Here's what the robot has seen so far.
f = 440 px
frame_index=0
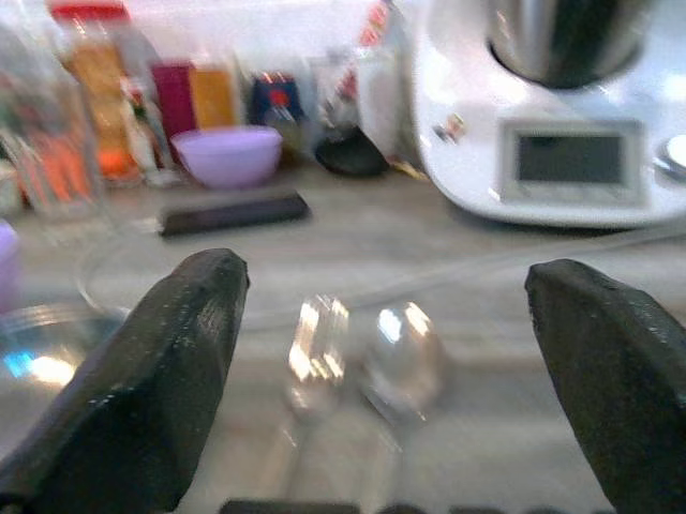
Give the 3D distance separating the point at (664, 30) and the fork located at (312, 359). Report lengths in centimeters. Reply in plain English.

approx 45.3 centimetres

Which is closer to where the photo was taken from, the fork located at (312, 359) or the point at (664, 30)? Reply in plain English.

The fork located at (312, 359) is nearer.

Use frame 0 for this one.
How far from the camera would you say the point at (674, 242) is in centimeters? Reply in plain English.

Close to 37.6 centimetres.

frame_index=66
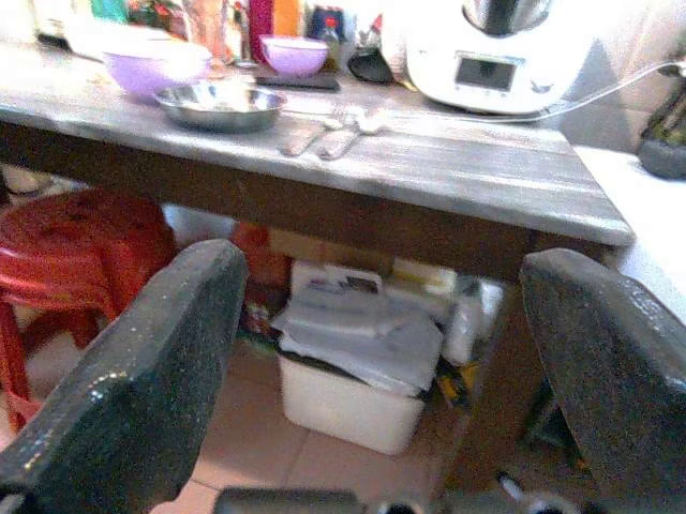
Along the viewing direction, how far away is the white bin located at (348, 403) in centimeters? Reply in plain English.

Roughly 91.0 centimetres.

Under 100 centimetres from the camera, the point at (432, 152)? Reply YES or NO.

YES

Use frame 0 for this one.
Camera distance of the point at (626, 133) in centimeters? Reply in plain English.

About 38.9 centimetres.

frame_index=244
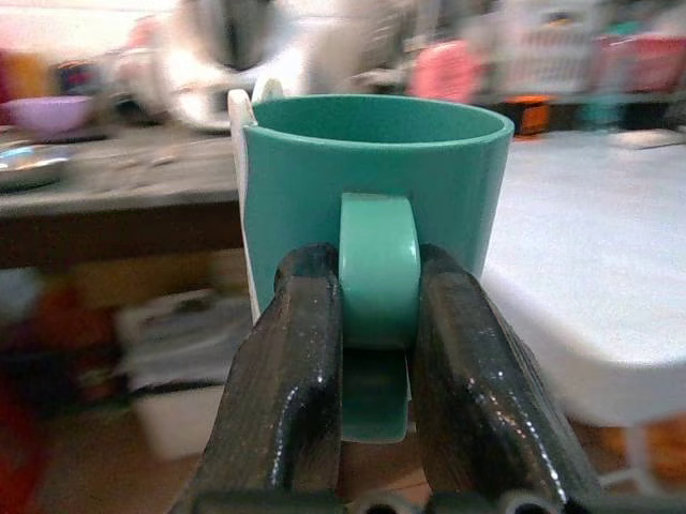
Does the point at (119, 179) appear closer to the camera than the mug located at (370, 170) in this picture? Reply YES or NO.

NO

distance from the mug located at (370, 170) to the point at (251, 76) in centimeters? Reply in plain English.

About 92.1 centimetres, straight-line.

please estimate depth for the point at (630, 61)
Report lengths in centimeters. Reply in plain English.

Approximately 91.8 centimetres.

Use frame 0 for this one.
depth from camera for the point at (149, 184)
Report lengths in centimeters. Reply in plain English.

Looks like 62.6 centimetres.

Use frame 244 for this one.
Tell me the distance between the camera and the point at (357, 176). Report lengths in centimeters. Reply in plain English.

8.9 centimetres or so.

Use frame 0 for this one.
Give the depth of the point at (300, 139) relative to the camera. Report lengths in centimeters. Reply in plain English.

I'd say 68.0 centimetres.

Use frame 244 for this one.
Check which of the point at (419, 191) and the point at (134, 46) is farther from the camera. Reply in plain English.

That would be the point at (134, 46).

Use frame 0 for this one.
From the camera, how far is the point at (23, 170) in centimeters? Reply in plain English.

Approximately 40.5 centimetres.

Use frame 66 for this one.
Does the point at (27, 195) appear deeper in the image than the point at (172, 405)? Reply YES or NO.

YES

